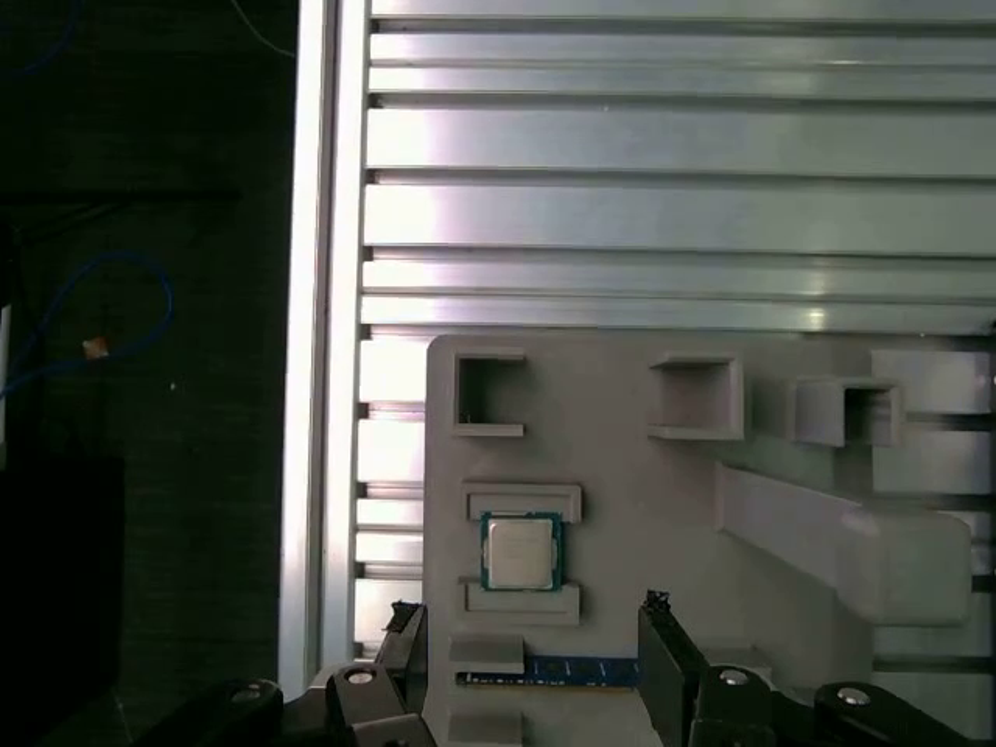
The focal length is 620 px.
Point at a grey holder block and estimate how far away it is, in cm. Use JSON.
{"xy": [483, 497], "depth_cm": 29.4}
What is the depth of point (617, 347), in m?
0.30
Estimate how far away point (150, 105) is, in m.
1.22
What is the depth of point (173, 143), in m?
1.21
